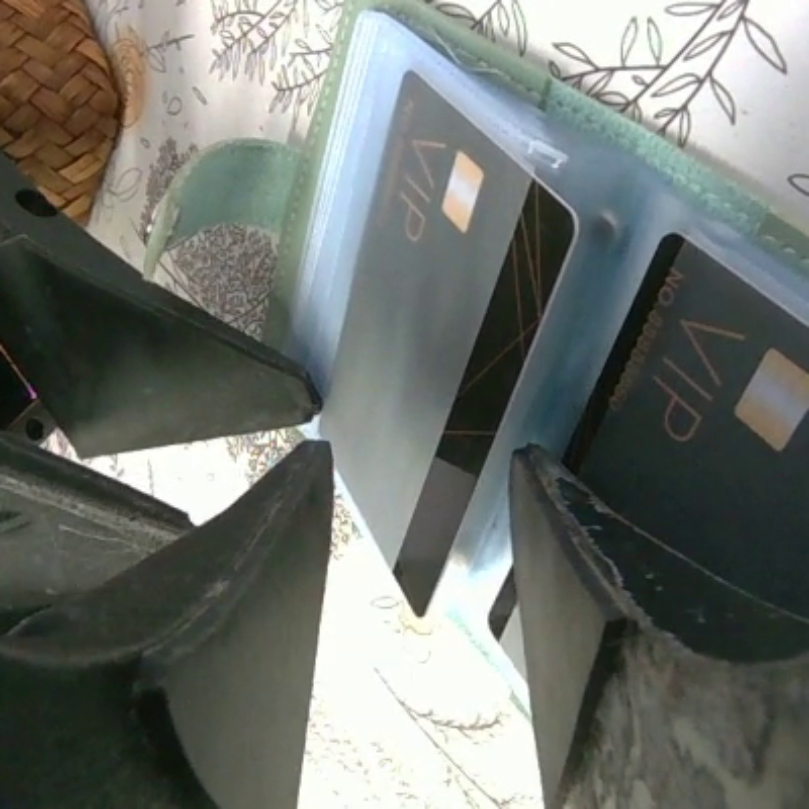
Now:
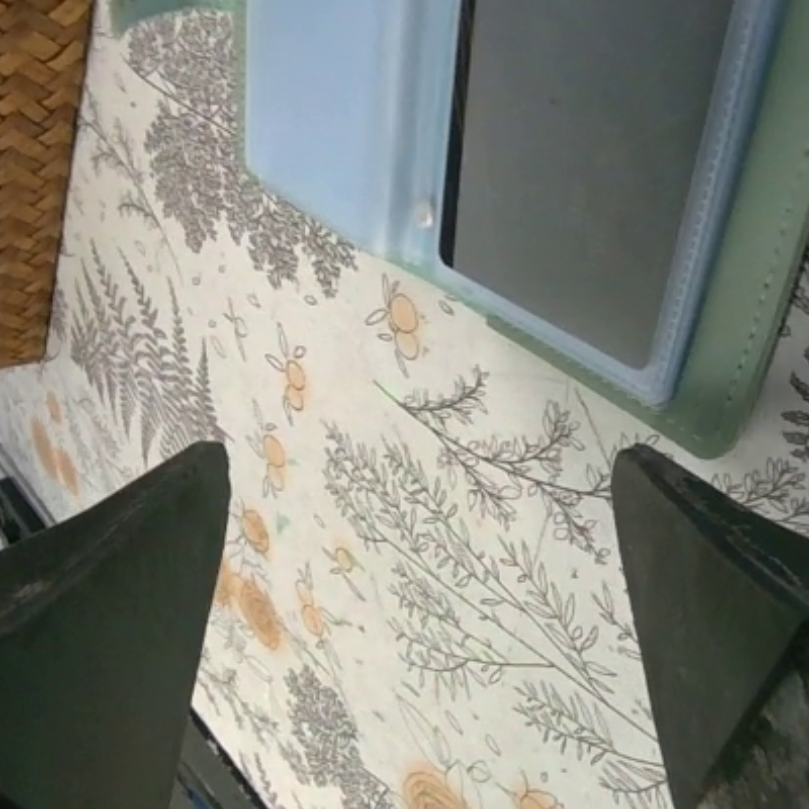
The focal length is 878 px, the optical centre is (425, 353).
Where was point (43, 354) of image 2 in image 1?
out of view
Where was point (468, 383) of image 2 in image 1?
[483, 718]
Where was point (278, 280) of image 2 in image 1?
hidden
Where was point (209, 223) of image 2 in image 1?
hidden
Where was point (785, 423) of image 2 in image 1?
out of view
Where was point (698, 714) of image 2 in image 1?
on the gripper
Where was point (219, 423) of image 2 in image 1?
hidden
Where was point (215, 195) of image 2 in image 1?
hidden
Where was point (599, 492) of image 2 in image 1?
out of view
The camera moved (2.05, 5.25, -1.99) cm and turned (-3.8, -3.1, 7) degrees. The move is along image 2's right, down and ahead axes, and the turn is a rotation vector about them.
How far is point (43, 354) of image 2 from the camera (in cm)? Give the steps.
In image 1: out of view, so can't triangulate
Estimated depth ≈ 46.1 cm
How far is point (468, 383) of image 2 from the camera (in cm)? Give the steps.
In image 1: (483, 718)
Lens distortion: small
Without the rotation = (483, 718) rotated by (3.8, 3.1, -7) degrees = (569, 641)
Disparity in y = 641 - 383 = 258 px
Pixels from centre = 641 - 353 = 288 px
Depth = (focal length * move down - pixels from centre * move ahead) / disparity = (878 * 5.25 - 288 * (-1.99)) / 258 = (4609.5 - (-573.12)) / 258 = 5182.62 / 258 = 20.1 cm
